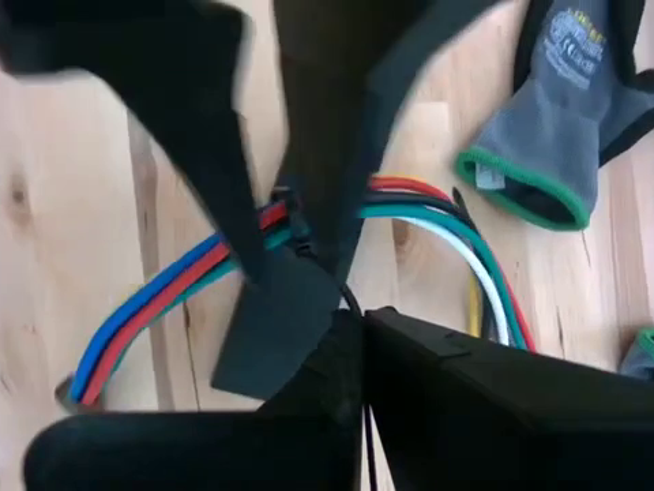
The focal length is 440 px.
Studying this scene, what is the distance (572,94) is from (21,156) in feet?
0.979

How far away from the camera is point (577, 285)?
27.5 centimetres

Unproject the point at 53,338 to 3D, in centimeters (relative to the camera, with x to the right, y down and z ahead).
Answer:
(-12.5, 4.3, 19.8)

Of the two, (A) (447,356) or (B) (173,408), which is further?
(B) (173,408)

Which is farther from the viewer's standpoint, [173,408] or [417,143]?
[417,143]

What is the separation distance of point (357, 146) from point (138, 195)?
0.154 meters

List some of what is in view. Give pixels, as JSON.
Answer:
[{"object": "thin black zip tie strand", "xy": [345, 295]}]

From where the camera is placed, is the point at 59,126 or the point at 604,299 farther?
the point at 604,299

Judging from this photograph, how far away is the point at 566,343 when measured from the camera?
271 millimetres

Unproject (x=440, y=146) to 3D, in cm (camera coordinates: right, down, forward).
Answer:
(6.5, -5.7, 25.4)

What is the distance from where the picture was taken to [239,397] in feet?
0.716

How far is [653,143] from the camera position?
296mm

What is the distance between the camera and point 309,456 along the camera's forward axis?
1.40 inches

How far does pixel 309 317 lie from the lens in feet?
0.740

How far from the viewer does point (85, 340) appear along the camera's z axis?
201 millimetres

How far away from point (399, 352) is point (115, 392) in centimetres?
17.8

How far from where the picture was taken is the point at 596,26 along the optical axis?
10.75 inches

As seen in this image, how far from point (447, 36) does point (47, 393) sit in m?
0.217
